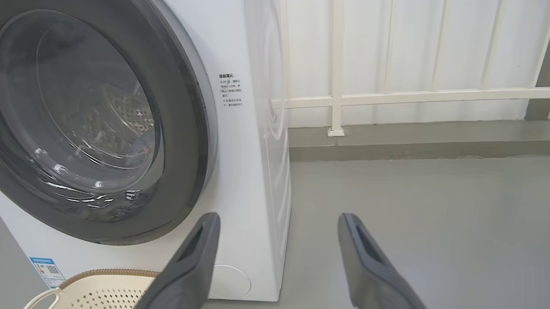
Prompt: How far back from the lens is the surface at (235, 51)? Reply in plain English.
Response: The surface at (235, 51) is at a depth of 38.4 centimetres.

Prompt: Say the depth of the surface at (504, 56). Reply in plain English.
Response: The distance between the lens and the surface at (504, 56) is 110.9 centimetres.

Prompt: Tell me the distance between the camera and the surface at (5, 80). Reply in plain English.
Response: Relative to the camera, the surface at (5, 80) sits at a depth of 45.4 centimetres.

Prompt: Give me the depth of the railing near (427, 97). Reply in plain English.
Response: Relative to the camera, the railing near (427, 97) sits at a depth of 114.3 centimetres.

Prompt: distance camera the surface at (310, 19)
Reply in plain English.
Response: The surface at (310, 19) appears at a camera distance of 108.4 centimetres.

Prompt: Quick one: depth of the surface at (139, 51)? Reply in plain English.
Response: The distance from the camera to the surface at (139, 51) is 36.6 centimetres.

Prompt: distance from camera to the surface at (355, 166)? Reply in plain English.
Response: The surface at (355, 166) has a depth from the camera of 114.9 centimetres.

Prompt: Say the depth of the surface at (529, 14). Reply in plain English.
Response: The surface at (529, 14) is at a depth of 104.4 centimetres.

